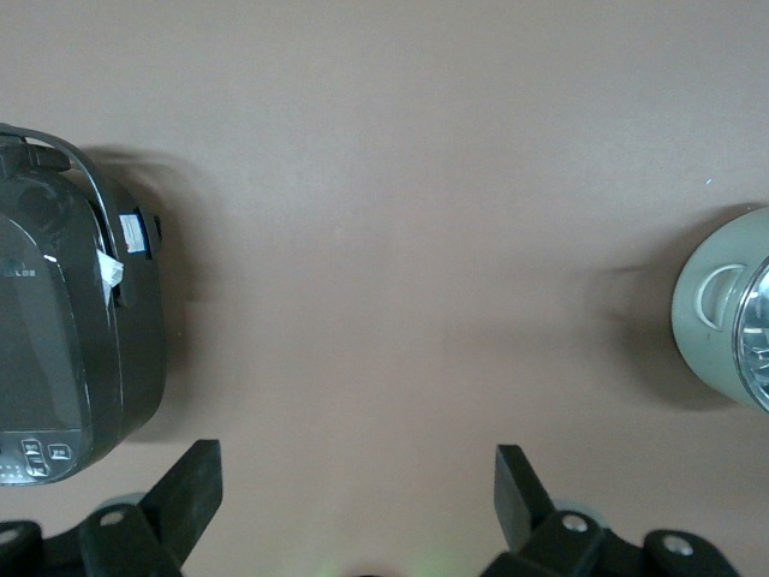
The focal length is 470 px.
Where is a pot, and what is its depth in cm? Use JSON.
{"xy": [721, 317], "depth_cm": 48.5}
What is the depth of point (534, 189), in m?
0.596
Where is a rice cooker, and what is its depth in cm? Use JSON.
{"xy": [66, 337], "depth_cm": 45.6}
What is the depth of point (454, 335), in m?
0.633
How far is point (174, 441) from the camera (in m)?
0.685
